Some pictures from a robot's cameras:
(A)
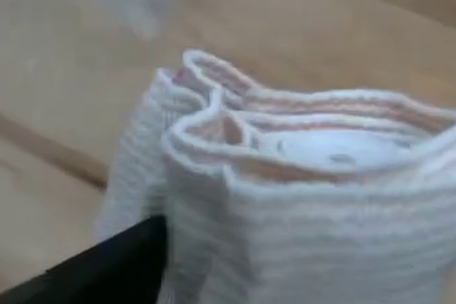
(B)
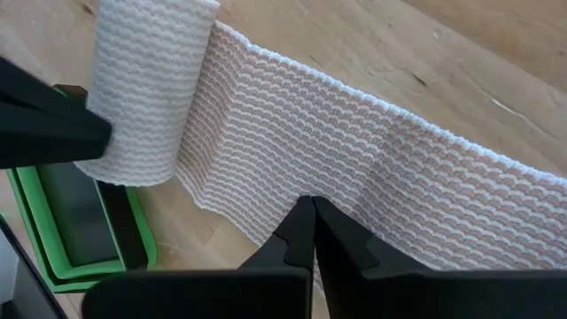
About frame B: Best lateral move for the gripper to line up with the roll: left.
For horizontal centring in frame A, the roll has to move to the left.
